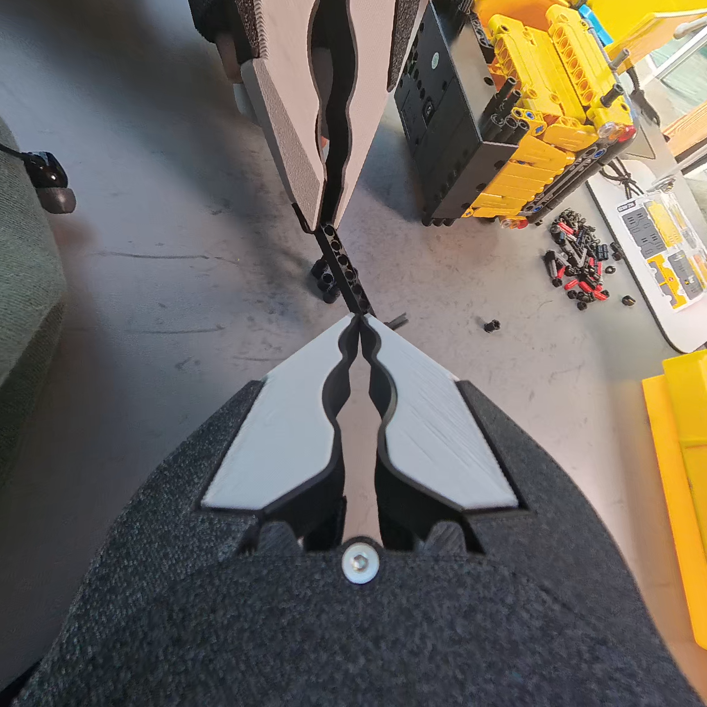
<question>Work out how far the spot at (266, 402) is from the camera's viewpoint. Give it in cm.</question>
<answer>8.9 cm</answer>
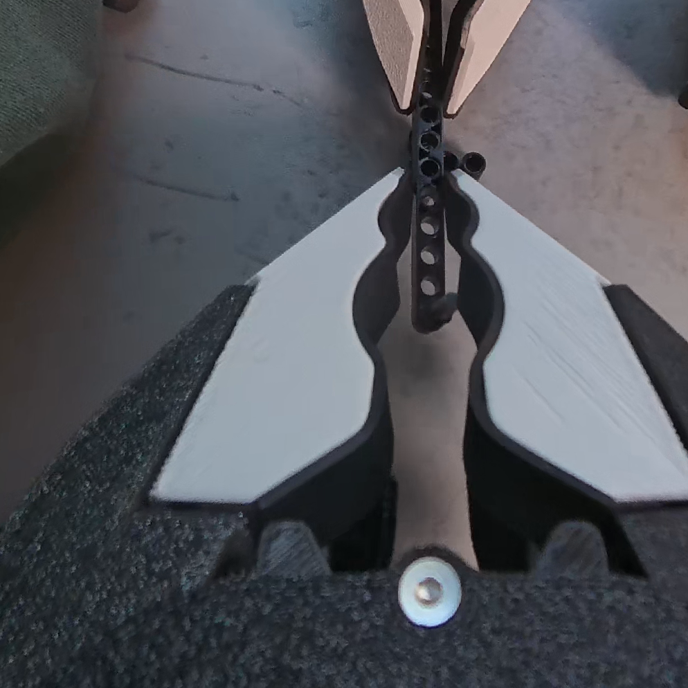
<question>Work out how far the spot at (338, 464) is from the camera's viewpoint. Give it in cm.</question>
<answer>7.2 cm</answer>
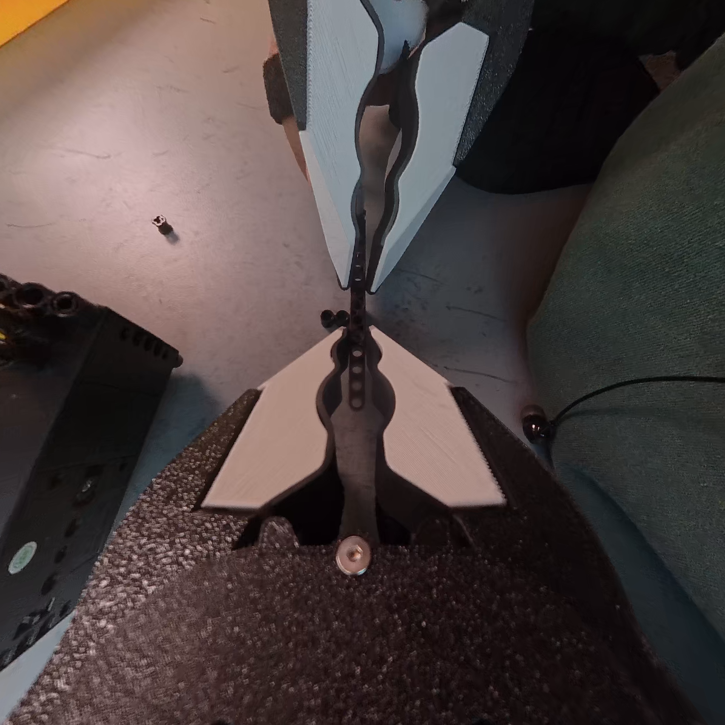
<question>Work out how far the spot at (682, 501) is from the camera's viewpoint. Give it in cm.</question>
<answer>10.8 cm</answer>
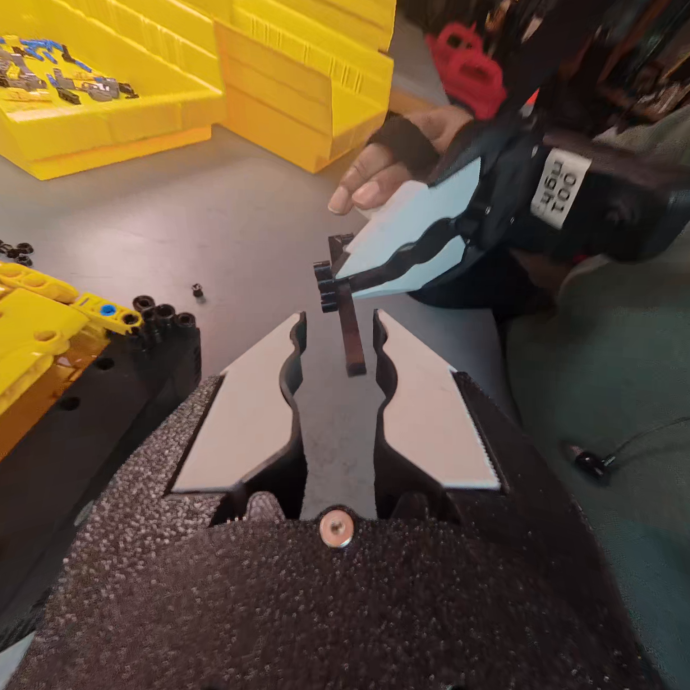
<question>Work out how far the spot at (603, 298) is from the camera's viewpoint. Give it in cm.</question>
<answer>21.1 cm</answer>
